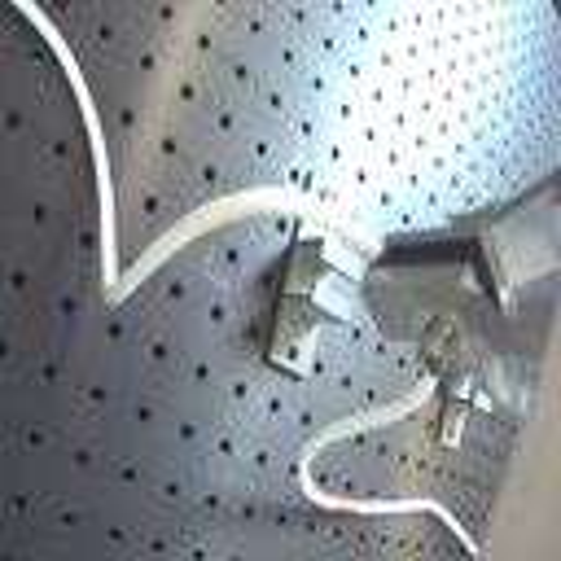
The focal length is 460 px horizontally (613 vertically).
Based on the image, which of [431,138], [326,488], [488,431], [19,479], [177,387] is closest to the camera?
[19,479]

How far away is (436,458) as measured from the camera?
0.352 meters

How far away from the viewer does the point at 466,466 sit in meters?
0.380

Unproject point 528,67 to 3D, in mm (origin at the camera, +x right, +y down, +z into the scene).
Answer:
(281, -187, 460)

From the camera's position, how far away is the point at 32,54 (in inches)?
7.27

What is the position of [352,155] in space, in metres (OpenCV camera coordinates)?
(0.045, -0.063, 0.295)

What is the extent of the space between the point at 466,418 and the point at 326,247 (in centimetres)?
21.8

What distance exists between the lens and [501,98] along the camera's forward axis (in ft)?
1.373

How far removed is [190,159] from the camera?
23.0 centimetres

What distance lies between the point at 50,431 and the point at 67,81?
12.2cm

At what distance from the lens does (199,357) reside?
0.767ft

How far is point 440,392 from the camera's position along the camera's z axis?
353mm

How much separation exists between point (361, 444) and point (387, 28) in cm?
22.7

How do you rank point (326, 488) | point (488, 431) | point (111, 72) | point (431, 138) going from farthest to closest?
point (488, 431) > point (431, 138) > point (326, 488) > point (111, 72)

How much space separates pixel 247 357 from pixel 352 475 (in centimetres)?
10.5

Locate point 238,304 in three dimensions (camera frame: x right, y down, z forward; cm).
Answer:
(-2.4, 0.8, 24.7)

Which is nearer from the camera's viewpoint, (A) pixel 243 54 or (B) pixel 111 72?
(B) pixel 111 72

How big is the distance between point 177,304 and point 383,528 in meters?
0.201

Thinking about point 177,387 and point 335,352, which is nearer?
point 177,387

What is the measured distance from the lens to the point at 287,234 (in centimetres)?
26.6

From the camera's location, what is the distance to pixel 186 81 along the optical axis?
0.747 feet

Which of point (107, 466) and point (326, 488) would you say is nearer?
point (107, 466)

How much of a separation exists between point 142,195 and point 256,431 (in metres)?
0.115
